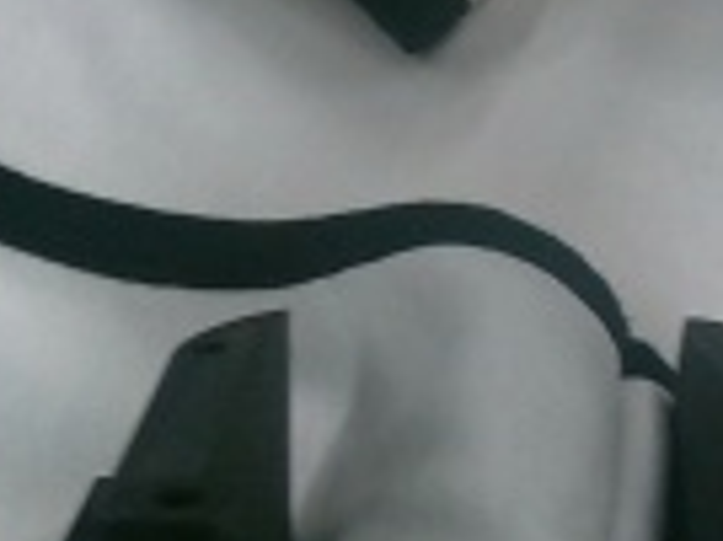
(1) What's the distance from my viewpoint to the spot at pixel column 372, row 404? Answer in centimetres.
Solution: 9.9
(2) What's the distance from my viewpoint to the spot at pixel column 656, row 286? Answer in centimetres.
Solution: 12.4
(3) What's the distance from my viewpoint to the spot at pixel column 639, row 420? Answer in centimetres.
Solution: 9.5
(4) What's the distance from my viewpoint to the spot at pixel column 522, row 441? Answer in centimetres.
Solution: 8.7
